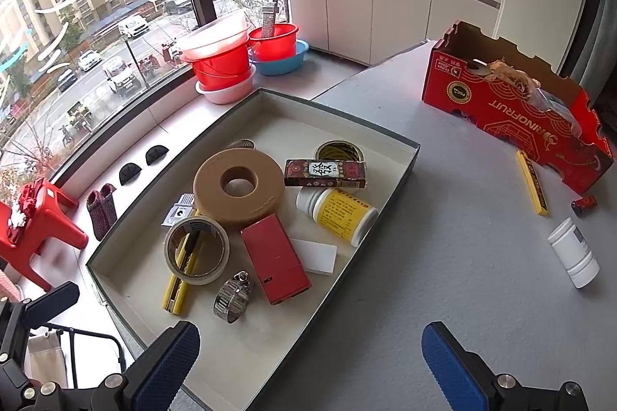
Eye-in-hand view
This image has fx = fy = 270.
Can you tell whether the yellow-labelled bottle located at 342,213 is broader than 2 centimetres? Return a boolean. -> true
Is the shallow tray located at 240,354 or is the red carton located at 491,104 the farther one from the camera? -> the red carton
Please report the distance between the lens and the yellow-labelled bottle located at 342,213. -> 20 centimetres
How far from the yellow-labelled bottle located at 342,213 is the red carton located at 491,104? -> 26 centimetres
